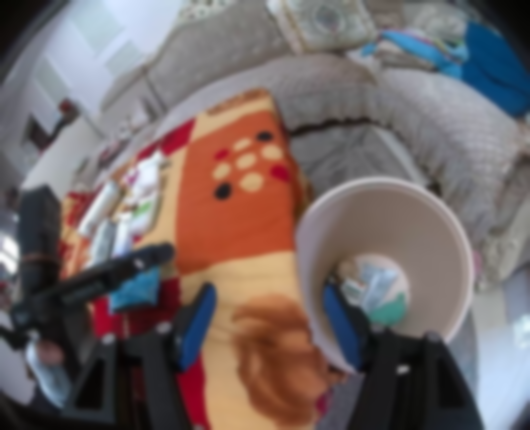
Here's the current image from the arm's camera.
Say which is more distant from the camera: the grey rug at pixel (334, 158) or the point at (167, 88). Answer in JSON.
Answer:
{"result": "point at (167, 88)"}
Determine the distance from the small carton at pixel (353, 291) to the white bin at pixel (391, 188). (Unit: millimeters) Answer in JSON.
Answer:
{"result_mm": 229}
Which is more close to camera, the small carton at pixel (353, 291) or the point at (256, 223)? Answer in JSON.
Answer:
{"result": "point at (256, 223)"}
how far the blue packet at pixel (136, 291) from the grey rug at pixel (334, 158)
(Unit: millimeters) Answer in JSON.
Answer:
{"result_mm": 933}
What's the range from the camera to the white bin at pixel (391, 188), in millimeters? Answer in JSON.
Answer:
{"result_mm": 251}
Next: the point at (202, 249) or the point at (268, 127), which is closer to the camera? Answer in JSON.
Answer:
{"result": "point at (202, 249)"}
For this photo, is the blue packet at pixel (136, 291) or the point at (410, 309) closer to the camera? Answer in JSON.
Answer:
{"result": "blue packet at pixel (136, 291)"}
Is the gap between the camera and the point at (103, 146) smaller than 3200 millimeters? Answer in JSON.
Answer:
{"result": true}
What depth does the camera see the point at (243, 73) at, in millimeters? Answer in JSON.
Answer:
{"result_mm": 995}
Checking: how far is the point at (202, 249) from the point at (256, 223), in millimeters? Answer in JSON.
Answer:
{"result_mm": 70}
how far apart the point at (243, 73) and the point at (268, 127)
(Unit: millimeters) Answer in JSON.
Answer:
{"result_mm": 1097}
